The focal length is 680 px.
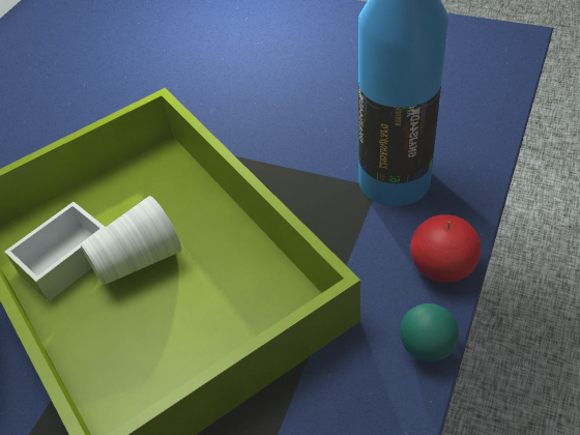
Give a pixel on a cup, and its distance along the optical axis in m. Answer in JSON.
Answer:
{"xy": [132, 242], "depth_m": 0.737}

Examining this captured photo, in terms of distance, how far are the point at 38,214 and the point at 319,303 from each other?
41.5 cm

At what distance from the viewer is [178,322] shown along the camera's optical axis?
73.7 centimetres

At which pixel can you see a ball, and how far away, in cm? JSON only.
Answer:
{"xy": [429, 332], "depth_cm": 65.0}

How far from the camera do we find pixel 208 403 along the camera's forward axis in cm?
63.3

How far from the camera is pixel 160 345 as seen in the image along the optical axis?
720mm

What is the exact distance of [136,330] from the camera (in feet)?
2.41

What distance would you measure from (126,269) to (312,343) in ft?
0.73

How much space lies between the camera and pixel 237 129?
0.94 meters

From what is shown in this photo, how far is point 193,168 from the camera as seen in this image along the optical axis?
0.89 metres

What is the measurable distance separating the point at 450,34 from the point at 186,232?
0.52 m

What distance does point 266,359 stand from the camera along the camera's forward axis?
650 mm

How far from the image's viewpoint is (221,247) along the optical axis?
80.1cm

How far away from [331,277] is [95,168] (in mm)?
377

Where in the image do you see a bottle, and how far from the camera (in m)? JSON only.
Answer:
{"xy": [400, 82], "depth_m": 0.685}

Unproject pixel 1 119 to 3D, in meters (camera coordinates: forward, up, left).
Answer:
(0.998, 0.146, 0.430)

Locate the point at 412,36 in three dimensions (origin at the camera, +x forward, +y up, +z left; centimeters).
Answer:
(64.7, 17.1, -11.6)
